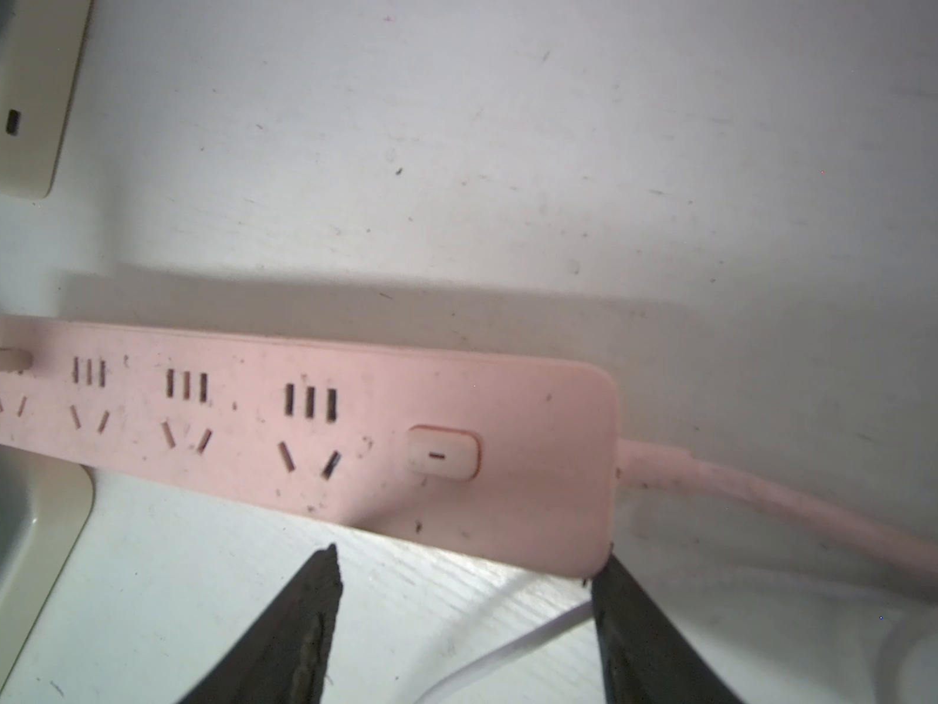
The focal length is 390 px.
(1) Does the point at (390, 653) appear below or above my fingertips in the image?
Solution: below
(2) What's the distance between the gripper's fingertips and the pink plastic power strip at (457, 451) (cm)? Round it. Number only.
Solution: 3
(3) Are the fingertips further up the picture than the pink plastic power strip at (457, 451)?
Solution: no
